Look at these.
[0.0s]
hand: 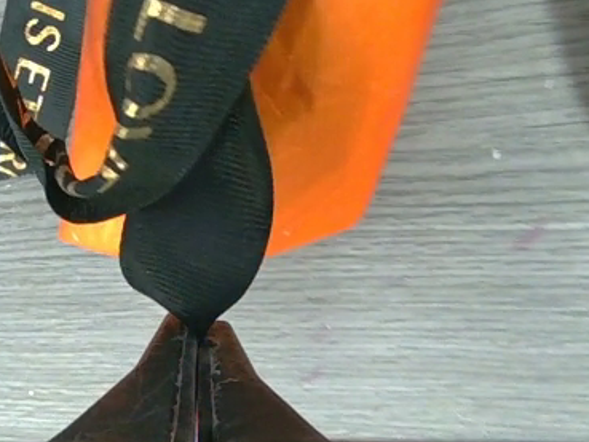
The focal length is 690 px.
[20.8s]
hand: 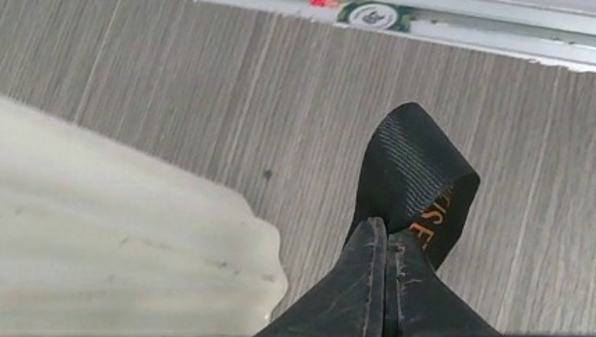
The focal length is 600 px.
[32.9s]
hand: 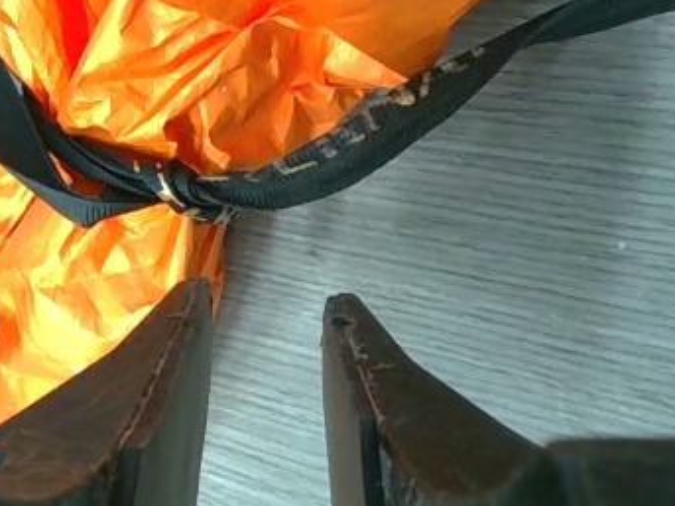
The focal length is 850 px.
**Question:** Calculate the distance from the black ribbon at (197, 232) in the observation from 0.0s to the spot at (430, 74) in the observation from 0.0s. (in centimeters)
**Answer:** approximately 8 cm

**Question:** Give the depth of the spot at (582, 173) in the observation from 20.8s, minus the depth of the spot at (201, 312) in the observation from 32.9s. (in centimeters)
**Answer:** 10 cm

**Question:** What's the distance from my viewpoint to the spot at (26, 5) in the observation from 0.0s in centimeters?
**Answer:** approximately 18 cm

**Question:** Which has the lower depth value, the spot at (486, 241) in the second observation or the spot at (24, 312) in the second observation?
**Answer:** the spot at (24, 312) in the second observation

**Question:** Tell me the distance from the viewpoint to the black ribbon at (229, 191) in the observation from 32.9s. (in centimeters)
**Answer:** approximately 15 cm

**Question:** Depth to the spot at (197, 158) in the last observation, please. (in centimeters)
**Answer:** approximately 15 cm

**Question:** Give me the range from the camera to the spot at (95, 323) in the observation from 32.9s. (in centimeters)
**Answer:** approximately 17 cm

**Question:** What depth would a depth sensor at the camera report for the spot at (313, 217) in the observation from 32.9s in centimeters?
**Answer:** approximately 19 cm

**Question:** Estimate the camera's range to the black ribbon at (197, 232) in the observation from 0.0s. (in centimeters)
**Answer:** approximately 12 cm

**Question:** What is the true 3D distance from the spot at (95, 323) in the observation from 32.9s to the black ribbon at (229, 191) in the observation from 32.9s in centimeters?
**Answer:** approximately 5 cm

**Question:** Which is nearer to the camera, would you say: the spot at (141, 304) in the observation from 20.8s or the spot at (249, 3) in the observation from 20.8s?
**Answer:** the spot at (141, 304) in the observation from 20.8s

